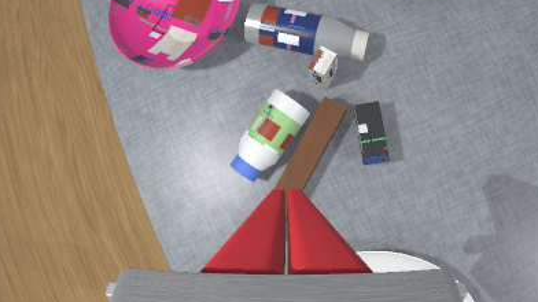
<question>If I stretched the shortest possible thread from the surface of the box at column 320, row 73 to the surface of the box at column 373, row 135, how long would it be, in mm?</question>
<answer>34mm</answer>
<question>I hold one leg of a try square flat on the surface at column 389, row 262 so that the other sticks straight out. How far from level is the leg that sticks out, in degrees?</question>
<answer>60°</answer>
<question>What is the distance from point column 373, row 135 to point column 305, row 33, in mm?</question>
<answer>117mm</answer>
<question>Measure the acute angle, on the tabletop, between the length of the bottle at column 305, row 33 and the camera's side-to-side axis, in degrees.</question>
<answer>15°</answer>
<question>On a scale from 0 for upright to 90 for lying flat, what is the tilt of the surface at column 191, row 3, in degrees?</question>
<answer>89°</answer>
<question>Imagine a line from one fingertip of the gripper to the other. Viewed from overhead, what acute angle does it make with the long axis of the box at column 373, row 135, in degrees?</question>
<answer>80°</answer>
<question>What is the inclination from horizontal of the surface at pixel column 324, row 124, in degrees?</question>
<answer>0°</answer>
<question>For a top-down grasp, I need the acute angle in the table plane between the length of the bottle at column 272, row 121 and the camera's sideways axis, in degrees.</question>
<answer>54°</answer>
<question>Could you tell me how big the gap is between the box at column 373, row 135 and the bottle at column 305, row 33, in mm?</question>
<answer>44mm</answer>
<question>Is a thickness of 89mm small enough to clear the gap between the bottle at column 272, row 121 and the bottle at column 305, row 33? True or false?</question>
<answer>False</answer>
